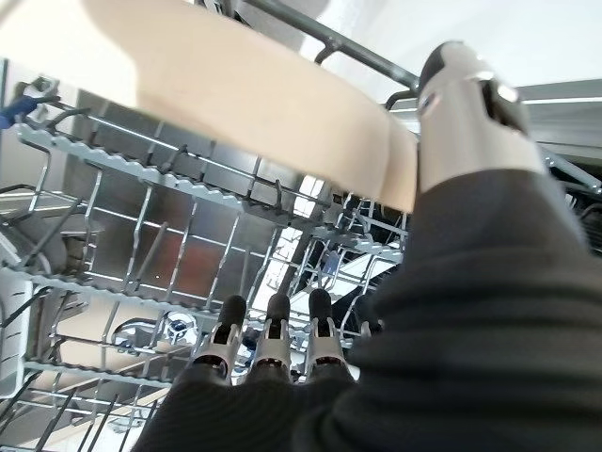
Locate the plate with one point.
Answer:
[236,86]

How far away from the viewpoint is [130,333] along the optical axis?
0.28 metres

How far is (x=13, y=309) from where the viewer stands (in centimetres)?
21.8

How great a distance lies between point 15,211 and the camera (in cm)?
23.1

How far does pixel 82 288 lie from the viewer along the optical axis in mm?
196

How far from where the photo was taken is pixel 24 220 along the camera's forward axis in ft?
0.76
